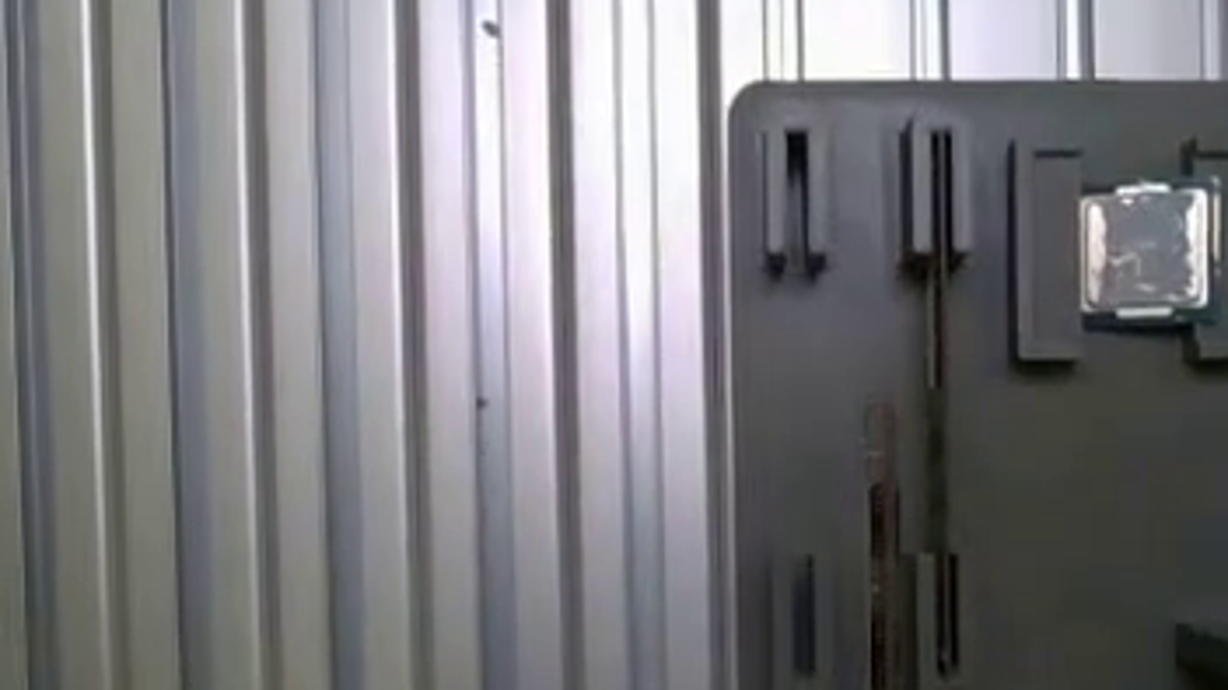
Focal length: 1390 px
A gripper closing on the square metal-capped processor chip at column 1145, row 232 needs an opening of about 1.3 inches.
